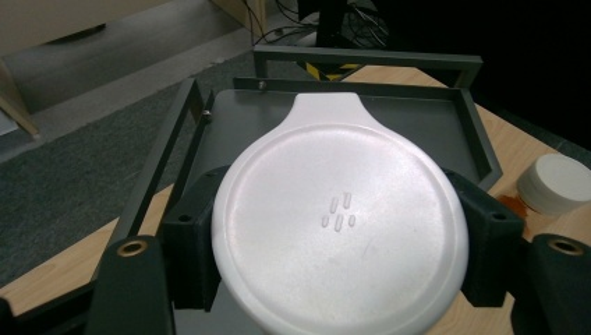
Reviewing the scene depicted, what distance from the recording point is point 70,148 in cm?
128.2

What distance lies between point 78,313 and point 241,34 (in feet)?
6.505

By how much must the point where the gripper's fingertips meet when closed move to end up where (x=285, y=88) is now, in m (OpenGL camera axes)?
(-0.021, 0.091, -0.211)

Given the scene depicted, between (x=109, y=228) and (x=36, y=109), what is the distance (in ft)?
4.668

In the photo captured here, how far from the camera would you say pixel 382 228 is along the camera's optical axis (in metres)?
0.068

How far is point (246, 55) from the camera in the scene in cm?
170.2

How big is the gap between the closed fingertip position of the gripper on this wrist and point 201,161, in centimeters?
18.3

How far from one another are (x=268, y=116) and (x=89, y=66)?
5.761 feet

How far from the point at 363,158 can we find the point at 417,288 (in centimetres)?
3.2

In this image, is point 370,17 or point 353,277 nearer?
point 353,277

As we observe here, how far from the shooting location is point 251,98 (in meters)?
0.317

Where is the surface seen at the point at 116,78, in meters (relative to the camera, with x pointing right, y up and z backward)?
(-0.925, 0.459, -1.554)

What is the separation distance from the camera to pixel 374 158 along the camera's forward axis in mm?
76

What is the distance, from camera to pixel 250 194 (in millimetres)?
73

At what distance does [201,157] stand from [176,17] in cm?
202.5

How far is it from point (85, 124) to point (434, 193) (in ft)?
5.377

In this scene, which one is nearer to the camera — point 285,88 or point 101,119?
point 285,88

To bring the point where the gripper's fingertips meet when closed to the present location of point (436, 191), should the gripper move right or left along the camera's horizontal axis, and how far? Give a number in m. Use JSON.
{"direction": "right", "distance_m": 0.024}

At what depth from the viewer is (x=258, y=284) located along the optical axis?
0.063 meters

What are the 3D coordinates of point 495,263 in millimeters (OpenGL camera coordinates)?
(46, -22, -69)

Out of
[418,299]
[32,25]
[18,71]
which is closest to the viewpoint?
[418,299]

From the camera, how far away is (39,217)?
1.099 m

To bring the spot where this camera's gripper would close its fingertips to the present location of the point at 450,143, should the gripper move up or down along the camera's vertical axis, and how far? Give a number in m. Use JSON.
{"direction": "up", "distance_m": 0.031}

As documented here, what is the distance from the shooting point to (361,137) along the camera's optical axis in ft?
0.260

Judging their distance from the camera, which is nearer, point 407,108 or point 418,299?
point 418,299

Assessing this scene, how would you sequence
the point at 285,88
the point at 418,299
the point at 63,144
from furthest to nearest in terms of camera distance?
the point at 63,144, the point at 285,88, the point at 418,299

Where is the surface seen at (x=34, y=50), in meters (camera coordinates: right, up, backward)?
(-1.452, 0.649, -1.669)
